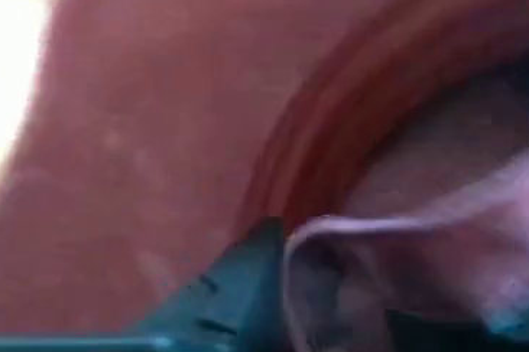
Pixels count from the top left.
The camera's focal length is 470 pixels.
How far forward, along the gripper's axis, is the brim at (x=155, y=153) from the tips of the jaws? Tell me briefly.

1.1 inches or so.

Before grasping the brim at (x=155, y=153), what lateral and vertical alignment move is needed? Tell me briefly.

I'd say 2.0 inches left and 0.4 inches up.

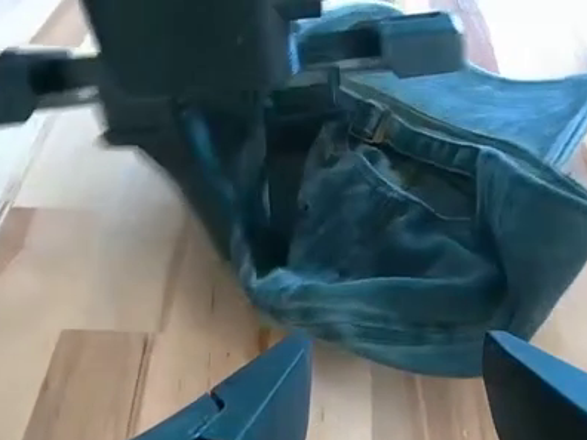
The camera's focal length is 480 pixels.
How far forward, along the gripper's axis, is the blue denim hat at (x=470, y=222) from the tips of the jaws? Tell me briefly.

5.1 inches or so.

